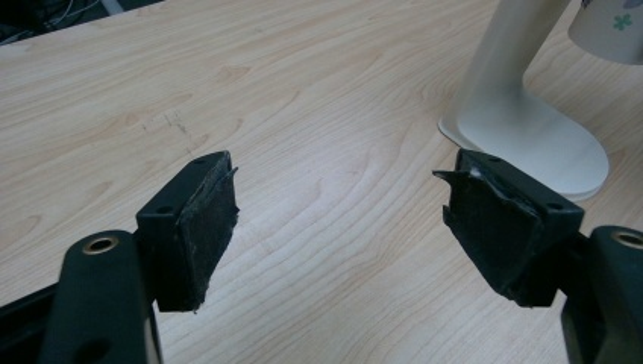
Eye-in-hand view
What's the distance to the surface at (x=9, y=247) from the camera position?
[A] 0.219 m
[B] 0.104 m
[A]

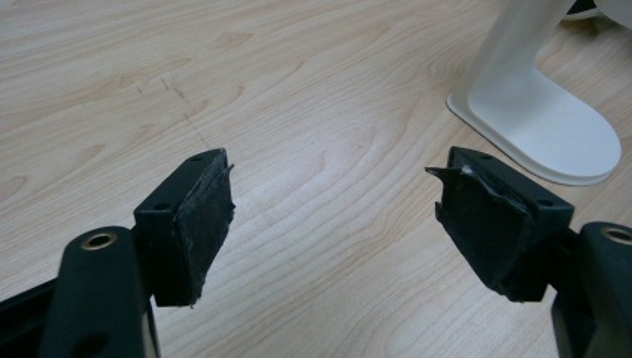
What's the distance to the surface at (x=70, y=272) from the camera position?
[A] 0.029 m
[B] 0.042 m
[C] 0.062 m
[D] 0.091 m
[C]

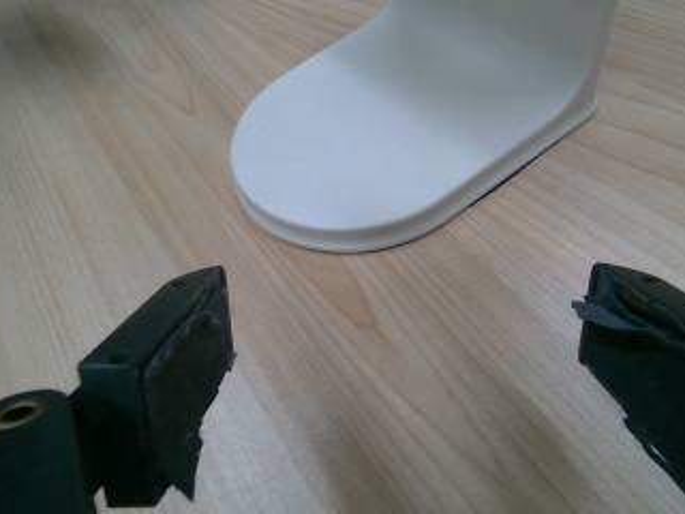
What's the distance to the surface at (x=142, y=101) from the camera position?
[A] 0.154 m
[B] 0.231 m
[B]

